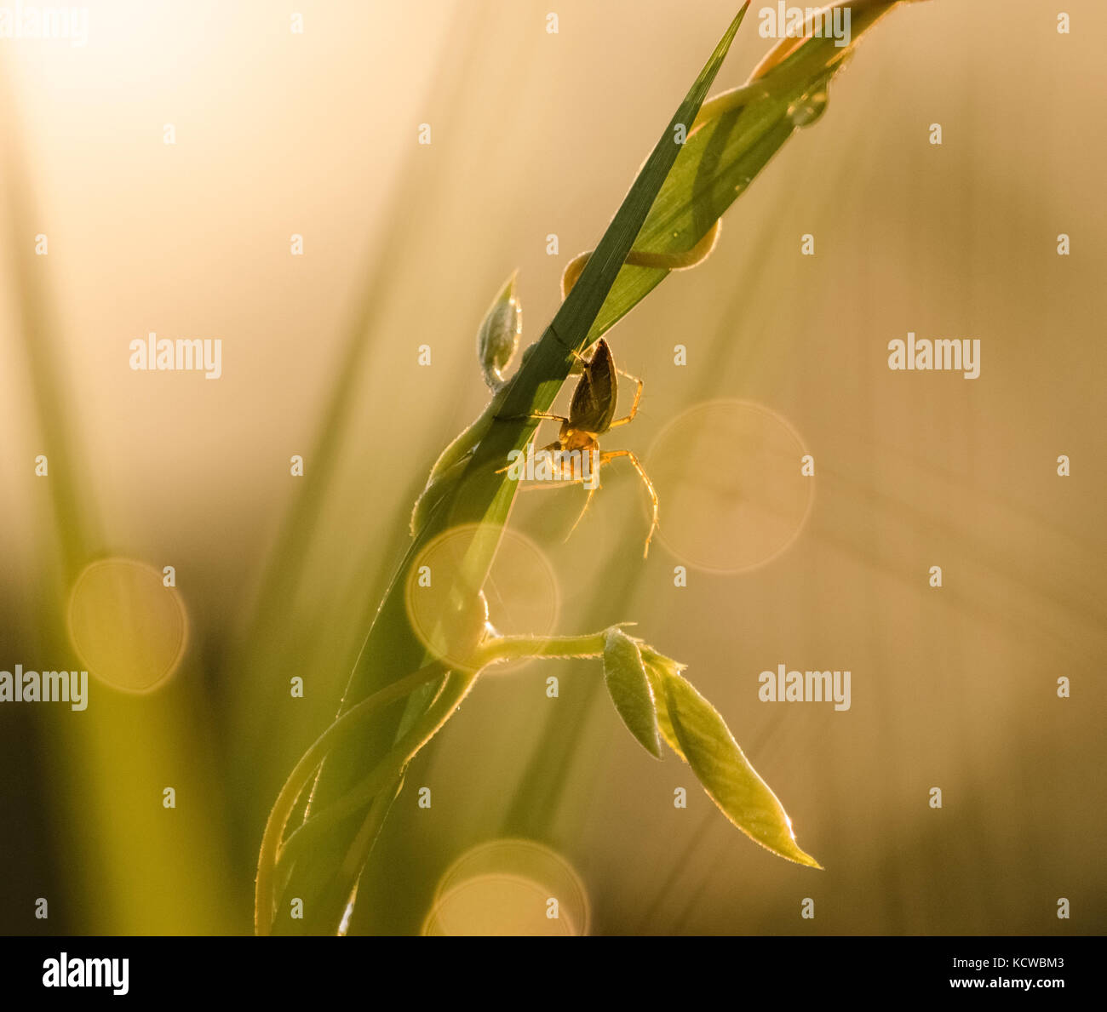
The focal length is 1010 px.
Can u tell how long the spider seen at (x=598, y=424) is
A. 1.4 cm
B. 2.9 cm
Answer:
A.
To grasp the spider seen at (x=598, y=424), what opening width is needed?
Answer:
0.9 cm
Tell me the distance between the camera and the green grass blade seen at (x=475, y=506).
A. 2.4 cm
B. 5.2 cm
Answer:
B.
